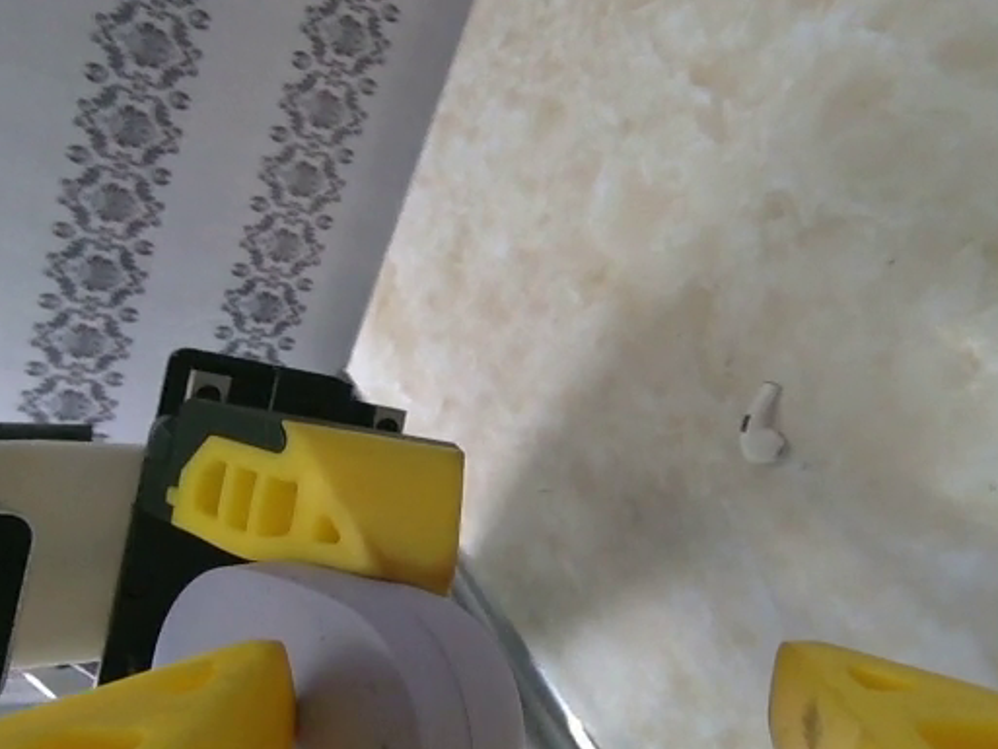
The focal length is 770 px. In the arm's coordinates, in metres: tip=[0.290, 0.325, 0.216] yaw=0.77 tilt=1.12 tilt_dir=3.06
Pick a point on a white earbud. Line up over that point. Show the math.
White earbud: pixel (765, 442)
Going straight down, the gripper lands at: (534, 680)
Error right in the image: about -0.107 m, after correcting for the viewing angle (in raw pixels, the point is right of the landing spot)
Error up in the image: about 0.075 m
Image right, in the arm's axes = (cos(yaw), sin(yaw)) = (cos(0.77), sin(0.77)) = (0.718, 0.696)
Image up, in the arm's axes = (-sin(yaw), cos(yaw)) = (-0.696, 0.718)
Move = error right * image right + error up * image up = -0.107 * (0.718, 0.696) + 0.075 * (-0.696, 0.718) = (-0.129, -0.021) m
New position = tip + move = (0.290, 0.325) + (-0.129, -0.021) = (0.161, 0.304) m
Distance to move = sqrt((-0.129)^2 + (-0.021)^2) = 0.131 m
Lined up before the move (within 0.02 m)? 0.131 >= 0.02, so no
